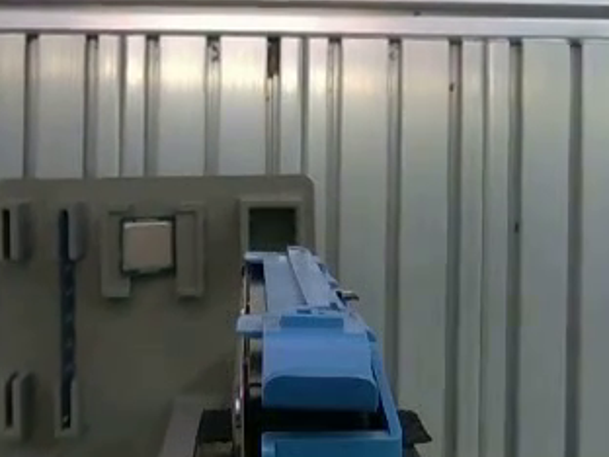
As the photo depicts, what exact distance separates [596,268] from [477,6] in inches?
7.48

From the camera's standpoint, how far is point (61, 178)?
1.623 ft

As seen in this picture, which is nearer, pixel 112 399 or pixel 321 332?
pixel 321 332

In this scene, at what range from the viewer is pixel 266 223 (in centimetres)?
48.9

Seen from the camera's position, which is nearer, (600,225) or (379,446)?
(379,446)

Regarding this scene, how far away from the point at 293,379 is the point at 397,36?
1.374ft

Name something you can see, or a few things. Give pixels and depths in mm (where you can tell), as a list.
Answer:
- slatted table (568,258): 528 mm
- grey plate (153,334): 503 mm
- disk (293,297)

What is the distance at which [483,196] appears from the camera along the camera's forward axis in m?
0.521

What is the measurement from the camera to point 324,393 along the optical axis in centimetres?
12.4

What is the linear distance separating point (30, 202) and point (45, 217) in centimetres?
1.4

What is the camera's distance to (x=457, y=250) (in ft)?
1.714

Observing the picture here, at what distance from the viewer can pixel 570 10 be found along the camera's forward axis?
1.680 ft

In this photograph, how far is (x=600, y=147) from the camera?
522 millimetres

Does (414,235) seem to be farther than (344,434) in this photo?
Yes

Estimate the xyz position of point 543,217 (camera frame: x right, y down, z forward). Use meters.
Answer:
(0.157, -0.008, 0.524)

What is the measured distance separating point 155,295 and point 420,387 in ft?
0.603

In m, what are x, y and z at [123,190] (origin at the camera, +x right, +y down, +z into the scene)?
(-0.116, -0.025, 0.494)

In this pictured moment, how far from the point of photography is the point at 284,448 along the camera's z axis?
0.395 feet
